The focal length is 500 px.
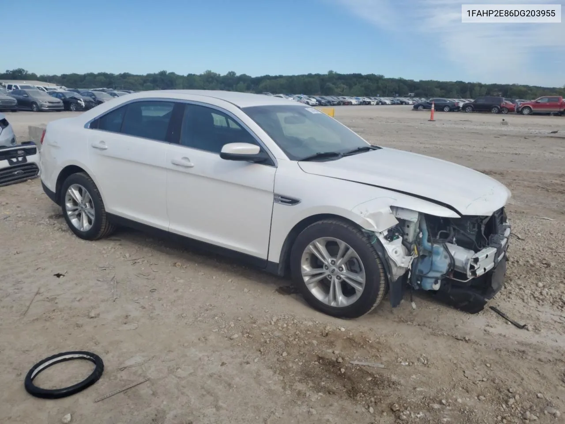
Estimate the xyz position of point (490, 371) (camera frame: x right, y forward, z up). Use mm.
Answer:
(1390, 3320, -1066)

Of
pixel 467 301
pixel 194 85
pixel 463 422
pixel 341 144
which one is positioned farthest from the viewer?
pixel 194 85

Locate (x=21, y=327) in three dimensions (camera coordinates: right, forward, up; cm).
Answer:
(-198, 377, -87)

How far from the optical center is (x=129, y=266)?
502 centimetres

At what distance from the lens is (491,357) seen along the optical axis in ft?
11.5

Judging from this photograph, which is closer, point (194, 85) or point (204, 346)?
point (204, 346)

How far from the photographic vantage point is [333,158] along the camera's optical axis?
4.37m

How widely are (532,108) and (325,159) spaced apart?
3981 cm

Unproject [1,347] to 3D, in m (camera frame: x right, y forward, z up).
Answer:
(-1.97, 3.48, -0.95)

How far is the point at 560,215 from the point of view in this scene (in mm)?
6914

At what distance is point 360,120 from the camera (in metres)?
27.8

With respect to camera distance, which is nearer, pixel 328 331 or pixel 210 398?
pixel 210 398

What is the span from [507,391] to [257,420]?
62.0 inches

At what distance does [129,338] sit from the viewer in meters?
3.66

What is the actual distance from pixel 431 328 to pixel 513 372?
726 mm

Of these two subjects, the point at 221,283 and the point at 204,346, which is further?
the point at 221,283

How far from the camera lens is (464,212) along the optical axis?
3.64 m

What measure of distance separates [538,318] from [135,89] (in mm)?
59829

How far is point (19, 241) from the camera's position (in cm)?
570

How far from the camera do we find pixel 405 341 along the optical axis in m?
3.72

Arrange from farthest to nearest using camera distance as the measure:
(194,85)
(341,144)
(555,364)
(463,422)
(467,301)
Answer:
(194,85) > (341,144) > (467,301) > (555,364) > (463,422)

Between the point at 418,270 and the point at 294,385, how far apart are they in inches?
55.2

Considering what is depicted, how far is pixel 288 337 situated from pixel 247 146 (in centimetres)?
157
